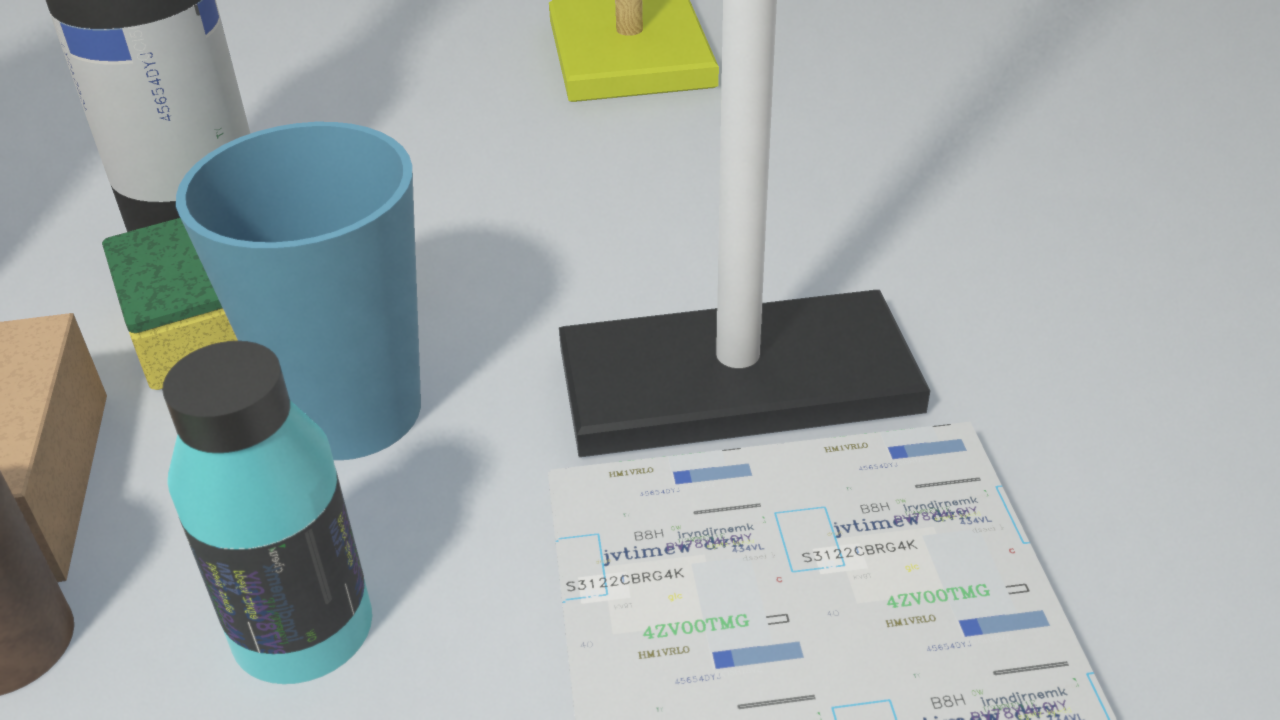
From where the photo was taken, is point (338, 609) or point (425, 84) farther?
point (425, 84)

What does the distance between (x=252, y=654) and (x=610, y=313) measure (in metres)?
0.203

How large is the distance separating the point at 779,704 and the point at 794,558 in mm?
54

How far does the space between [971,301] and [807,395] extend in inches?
4.11

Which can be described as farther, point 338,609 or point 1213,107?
point 1213,107

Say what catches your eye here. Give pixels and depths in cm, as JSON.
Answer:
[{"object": "bottle", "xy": [264, 515], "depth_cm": 33.1}]

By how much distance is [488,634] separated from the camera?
0.389 m

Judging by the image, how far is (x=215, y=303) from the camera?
46.7 centimetres

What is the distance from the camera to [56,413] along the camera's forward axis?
420 mm

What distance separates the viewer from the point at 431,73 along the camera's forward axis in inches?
26.37

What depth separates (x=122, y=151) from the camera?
0.494 metres

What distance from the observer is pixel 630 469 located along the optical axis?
0.423m

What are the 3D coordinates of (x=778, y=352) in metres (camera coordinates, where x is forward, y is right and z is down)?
(0.465, 0.051, -0.003)

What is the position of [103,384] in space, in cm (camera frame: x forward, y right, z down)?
(48.4, -20.7, 0.9)

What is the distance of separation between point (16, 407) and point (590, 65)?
1.097 ft

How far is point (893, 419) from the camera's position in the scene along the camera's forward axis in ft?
1.502

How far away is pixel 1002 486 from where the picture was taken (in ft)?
1.415

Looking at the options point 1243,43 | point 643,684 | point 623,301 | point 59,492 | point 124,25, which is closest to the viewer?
point 643,684
